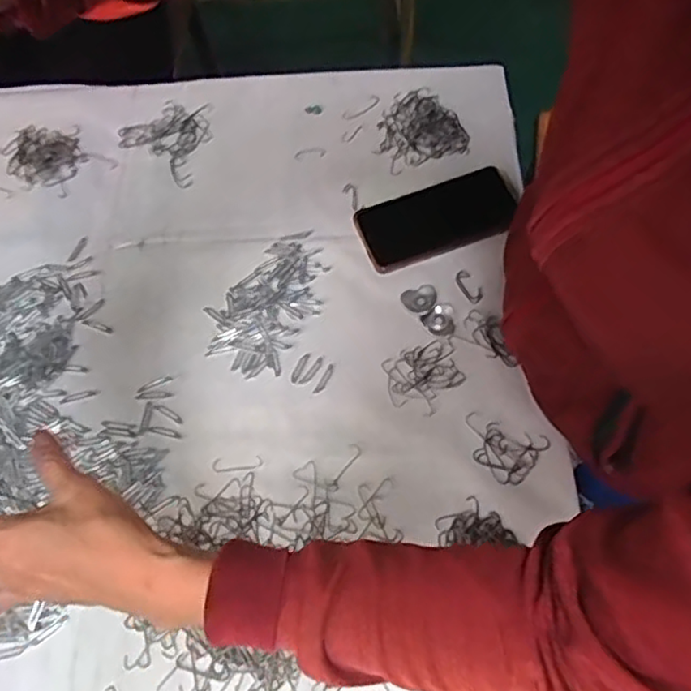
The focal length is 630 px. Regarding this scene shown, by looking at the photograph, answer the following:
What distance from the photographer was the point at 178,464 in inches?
22.64

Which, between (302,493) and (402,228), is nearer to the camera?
(302,493)

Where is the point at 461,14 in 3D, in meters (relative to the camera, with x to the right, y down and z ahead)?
(0.316, -0.905, 1.728)

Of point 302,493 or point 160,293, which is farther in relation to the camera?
point 160,293

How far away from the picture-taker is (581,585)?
272 millimetres

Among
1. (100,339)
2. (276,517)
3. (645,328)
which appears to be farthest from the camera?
(100,339)

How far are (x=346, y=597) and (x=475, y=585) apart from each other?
0.061m

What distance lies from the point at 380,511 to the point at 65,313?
37.4 centimetres

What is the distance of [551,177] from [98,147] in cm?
59.8

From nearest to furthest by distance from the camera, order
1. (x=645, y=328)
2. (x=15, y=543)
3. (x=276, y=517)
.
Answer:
(x=645, y=328) < (x=15, y=543) < (x=276, y=517)

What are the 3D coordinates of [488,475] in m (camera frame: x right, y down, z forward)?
(0.126, 0.114, 0.556)

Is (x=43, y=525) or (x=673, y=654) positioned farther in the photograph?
(x=43, y=525)

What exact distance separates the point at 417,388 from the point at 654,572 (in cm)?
37.1

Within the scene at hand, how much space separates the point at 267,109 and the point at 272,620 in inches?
24.03

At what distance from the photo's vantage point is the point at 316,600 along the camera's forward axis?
302 mm

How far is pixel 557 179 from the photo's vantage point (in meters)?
0.299

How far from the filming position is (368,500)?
554mm

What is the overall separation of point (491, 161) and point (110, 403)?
0.467m

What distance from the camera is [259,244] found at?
2.192ft

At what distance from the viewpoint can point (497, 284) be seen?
2.072ft

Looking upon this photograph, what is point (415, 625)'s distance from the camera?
290mm

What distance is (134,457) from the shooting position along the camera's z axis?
57.8 centimetres

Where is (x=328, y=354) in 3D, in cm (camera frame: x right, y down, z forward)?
(-1.7, 0.9, 61.3)
